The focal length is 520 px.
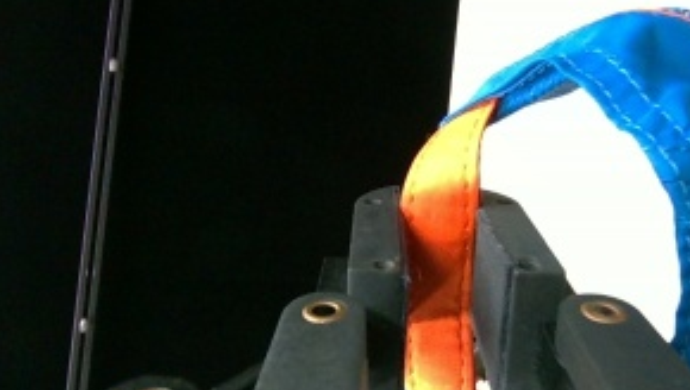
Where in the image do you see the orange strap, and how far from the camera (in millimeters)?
(438,293), 105 millimeters

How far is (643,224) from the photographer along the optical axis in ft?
1.281

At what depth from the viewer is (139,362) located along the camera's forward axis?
43.38 inches

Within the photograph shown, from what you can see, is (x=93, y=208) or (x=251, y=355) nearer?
(x=93, y=208)

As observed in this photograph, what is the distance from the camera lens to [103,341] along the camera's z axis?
3.504 feet

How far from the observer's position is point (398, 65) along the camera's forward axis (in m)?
1.316

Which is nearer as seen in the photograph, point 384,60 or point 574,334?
point 574,334

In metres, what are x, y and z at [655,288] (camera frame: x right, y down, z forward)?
(0.237, 0.072, 0.374)

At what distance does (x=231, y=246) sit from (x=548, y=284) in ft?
3.713

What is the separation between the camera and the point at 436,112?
137.2cm

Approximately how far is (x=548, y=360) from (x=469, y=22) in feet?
2.056

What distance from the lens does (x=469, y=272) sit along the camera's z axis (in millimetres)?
102

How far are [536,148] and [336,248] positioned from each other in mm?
812

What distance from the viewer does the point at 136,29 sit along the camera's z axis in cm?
107.7

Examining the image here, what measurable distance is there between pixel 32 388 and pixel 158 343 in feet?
0.746

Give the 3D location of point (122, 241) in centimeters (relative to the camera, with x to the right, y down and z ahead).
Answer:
(-44.3, 9.3, 107.6)

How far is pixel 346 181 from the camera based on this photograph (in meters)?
1.271

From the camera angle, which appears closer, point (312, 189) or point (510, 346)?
point (510, 346)
